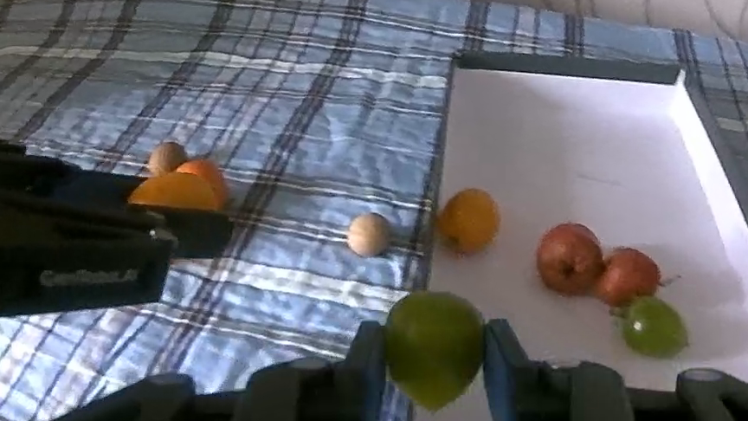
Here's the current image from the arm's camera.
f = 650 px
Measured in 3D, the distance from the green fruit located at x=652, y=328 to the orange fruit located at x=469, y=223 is 11 cm.
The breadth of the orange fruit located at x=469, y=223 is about 3 cm.
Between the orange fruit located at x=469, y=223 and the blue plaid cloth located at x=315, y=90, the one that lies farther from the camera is the blue plaid cloth.
